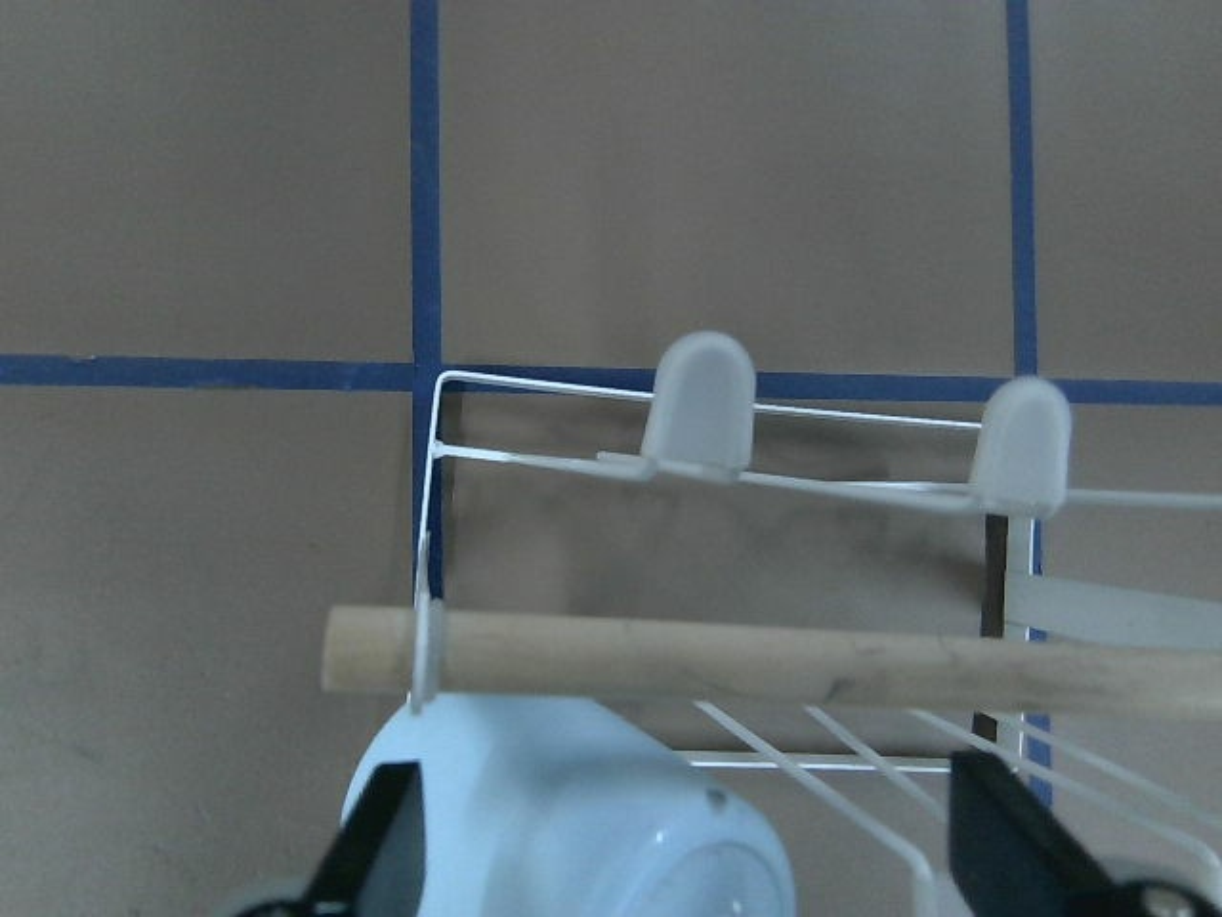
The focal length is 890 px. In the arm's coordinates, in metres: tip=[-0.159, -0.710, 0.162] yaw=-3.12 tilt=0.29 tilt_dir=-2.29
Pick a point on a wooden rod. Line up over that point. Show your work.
Wooden rod: at (764, 660)
Going straight down, the gripper lands at: (631, 732)
Gap right in the image ≈ 0.011 m
Gap up in the image ≈ 0.022 m
Image right, in the arm's axes = (cos(yaw), sin(yaw)) = (cos(-3.12), sin(-3.12)) = (-1.000, -0.022)
Image up, in the arm's axes = (-sin(yaw), cos(yaw)) = (0.022, -1.000)
Move = gap right × image right + gap up × image up = 0.011 × (-1.000, -0.022) + 0.022 × (0.022, -1.000) = (-0.011, -0.022) m
Target = tip + move = (-0.159, -0.710) + (-0.011, -0.022) = (-0.170, -0.732) m
Length of the move = √((-0.011)² + (-0.022)²) = 0.025 m
Lined up before the move (within 0.02 m)? 0.025 ≥ 0.02, so no
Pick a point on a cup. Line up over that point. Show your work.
Cup: at (573, 822)
Going straight down, the gripper lands at: (631, 732)
Gap right in the image ≈ -0.016 m
Gap up in the image ≈ -0.013 m
Image right, in the arm's axes = (cos(yaw), sin(yaw)) = (cos(-3.12), sin(-3.12)) = (-1.000, -0.022)
Image up, in the arm's axes = (-sin(yaw), cos(yaw)) = (0.022, -1.000)
Move = gap right × image right + gap up × image up = -0.016 × (-1.000, -0.022) + (-0.013) × (0.022, -1.000) = (0.016, 0.013) m
Target = tip + move = (-0.159, -0.710) + (0.016, 0.013) = (-0.143, -0.697) m
Length of the move = √(0.016² + 0.013²) = 0.021 m
Lined up before the move (within 0.02 m)? 0.021 ≥ 0.02, so no
